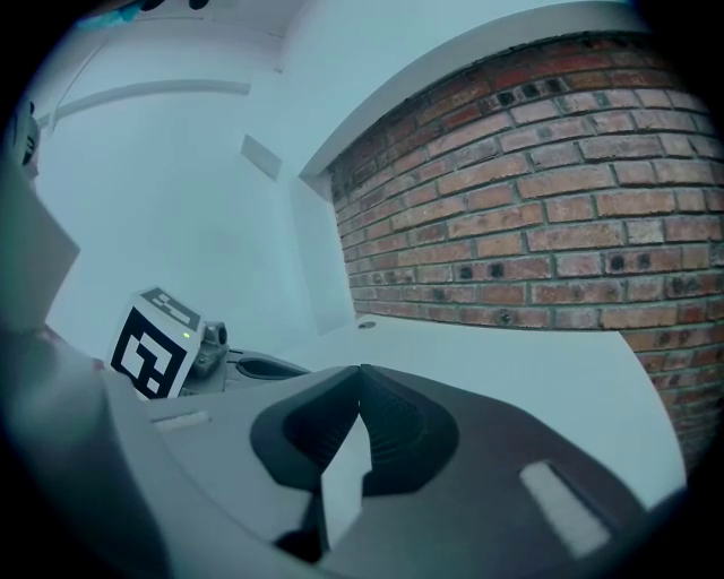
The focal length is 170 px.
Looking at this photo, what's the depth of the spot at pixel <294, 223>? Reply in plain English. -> Relative to the camera, the spot at pixel <294, 223> sits at a depth of 65.0 centimetres.
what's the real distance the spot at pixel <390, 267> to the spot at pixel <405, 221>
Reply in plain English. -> distance from the spot at pixel <390, 267> to the spot at pixel <405, 221> is roughly 16.3 centimetres
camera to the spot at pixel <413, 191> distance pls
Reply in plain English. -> Along the camera's viewing axis, the spot at pixel <413, 191> is 45.8 centimetres out.
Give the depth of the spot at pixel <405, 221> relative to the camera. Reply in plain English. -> The spot at pixel <405, 221> is at a depth of 50.2 centimetres.
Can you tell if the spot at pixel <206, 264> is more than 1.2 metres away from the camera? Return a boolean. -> False
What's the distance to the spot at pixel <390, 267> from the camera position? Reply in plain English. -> In camera coordinates, the spot at pixel <390, 267> has a depth of 58.4 centimetres.
